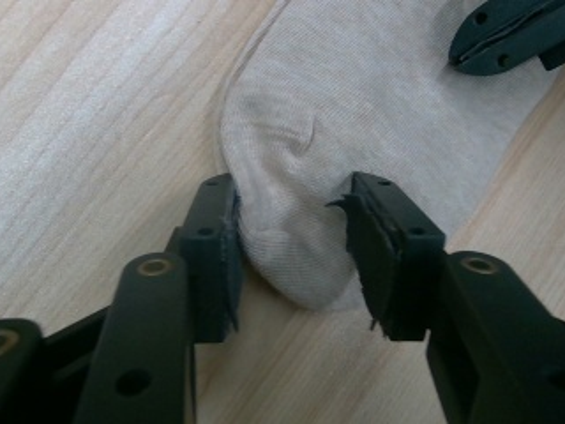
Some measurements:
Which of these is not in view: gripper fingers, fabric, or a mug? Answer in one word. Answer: Mug
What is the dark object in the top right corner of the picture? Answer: The tip of another gripper
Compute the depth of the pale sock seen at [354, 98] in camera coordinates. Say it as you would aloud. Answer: one hundred one millimetres
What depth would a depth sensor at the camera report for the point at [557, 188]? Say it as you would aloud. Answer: one hundred thirty-two millimetres
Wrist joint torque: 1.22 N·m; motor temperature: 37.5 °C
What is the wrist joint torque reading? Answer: 1.22 N·m
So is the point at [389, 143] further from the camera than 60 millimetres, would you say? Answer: yes
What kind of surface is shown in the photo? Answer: It is a light surface with a wood grain pattern.
